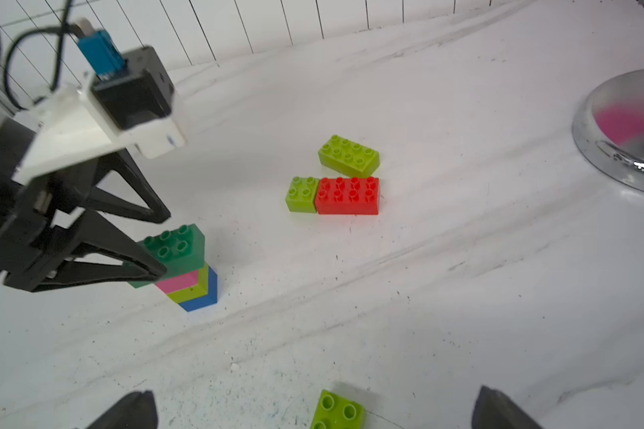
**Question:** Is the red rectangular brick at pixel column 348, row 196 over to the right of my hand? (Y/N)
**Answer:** Y

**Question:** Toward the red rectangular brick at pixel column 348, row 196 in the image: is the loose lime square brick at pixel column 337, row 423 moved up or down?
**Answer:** up

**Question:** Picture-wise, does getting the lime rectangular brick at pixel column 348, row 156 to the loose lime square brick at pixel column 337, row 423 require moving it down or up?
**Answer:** down

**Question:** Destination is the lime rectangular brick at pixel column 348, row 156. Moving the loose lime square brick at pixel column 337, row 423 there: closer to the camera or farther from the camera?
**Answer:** farther

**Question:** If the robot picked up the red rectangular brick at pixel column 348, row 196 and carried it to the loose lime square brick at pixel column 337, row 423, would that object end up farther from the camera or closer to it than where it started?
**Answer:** closer

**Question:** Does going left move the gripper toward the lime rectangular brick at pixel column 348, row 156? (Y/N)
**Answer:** N

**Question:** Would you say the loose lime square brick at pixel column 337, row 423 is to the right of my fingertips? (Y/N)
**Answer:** Y

